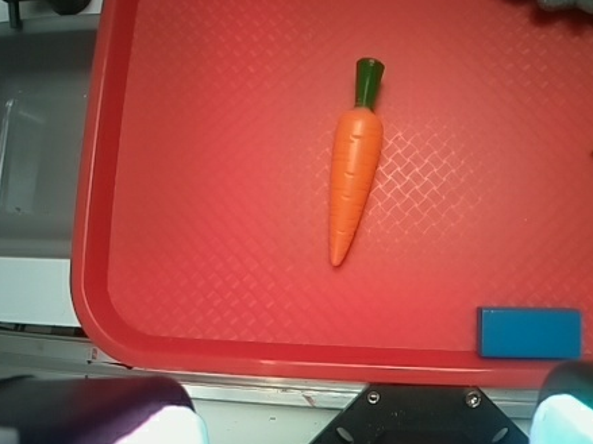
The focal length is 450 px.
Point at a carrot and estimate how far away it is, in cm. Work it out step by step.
Pixel: (353, 178)
Opposite edges: (340, 263), (370, 58)
Span in the image = √((370 − 340)² + (263 − 58)²) = 207 px
Physical span ≈ 13.5 cm
Distance = focal length × physical span ÷ span in the image = 450 × 13.5 ÷ 207 = 29.3 cm
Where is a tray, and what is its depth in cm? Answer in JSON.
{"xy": [215, 305], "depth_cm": 29.4}
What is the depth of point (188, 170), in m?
0.303
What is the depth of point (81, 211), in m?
0.290
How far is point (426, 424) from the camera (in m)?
0.263
